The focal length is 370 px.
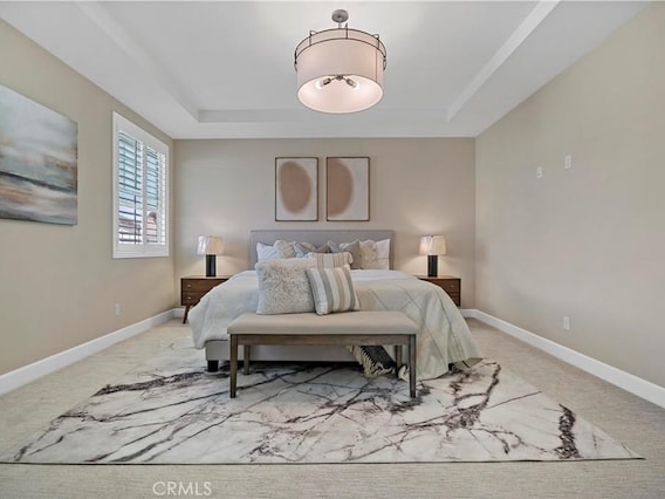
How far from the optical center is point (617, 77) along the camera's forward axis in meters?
2.64

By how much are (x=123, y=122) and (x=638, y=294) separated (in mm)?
4733

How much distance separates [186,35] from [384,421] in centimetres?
312

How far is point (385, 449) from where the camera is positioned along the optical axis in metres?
1.76

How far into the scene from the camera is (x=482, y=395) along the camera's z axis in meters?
2.40

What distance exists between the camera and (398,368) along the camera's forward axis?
267cm

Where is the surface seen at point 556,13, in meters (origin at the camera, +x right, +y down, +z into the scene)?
(1.45, -1.53, 2.42)

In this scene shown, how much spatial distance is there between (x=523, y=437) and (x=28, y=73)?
3908 mm

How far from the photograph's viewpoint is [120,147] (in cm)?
378

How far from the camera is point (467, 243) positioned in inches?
205

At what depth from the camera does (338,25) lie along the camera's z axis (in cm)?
274

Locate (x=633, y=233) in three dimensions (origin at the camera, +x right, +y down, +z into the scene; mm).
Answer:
(2012, -106, 2522)

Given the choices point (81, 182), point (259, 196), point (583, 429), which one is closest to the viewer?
point (583, 429)

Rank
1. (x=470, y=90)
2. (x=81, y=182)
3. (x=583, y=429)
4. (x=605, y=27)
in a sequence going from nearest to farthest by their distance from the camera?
(x=583, y=429) → (x=605, y=27) → (x=81, y=182) → (x=470, y=90)

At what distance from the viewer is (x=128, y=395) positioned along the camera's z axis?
2344mm

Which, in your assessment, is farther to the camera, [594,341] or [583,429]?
[594,341]

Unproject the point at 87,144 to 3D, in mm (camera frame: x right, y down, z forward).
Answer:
(-2198, -938, 3229)

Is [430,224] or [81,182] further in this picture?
[430,224]

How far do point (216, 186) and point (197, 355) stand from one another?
2.69 metres

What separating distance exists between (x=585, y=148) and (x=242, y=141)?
13.1 feet

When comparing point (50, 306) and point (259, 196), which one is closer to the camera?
point (50, 306)

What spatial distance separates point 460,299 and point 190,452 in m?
4.19

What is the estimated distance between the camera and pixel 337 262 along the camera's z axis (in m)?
4.16
